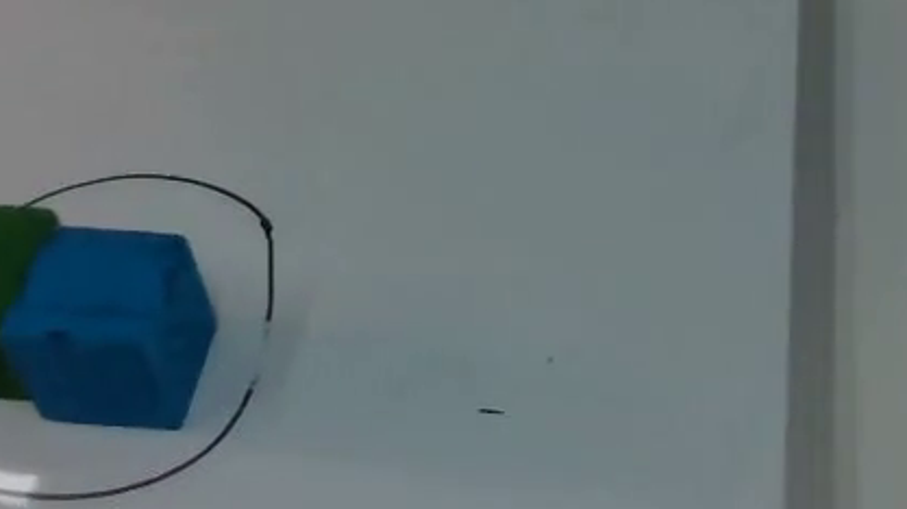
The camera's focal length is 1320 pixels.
In comparison with the blue cube near column 107, row 329, is the whiteboard near column 514, row 157 positioned left or right in the photo? Answer: right
Based on the photo, is the blue cube near column 107, row 329 narrow enough to grip with fingers that open to 10 centimetres? Answer: yes
If someone slid the whiteboard near column 514, row 157 over to the blue cube near column 107, row 329, would it travel up or down in the frame? Answer: down
